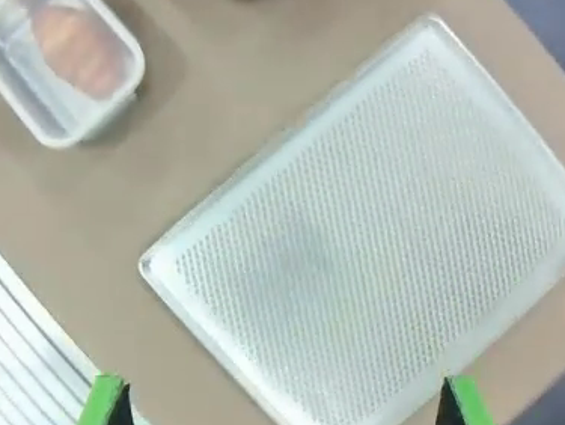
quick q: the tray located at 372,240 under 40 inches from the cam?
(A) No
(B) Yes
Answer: (B) Yes
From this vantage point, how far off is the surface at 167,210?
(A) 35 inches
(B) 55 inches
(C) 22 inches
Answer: (C) 22 inches
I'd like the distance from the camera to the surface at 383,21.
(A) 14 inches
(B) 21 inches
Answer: (B) 21 inches
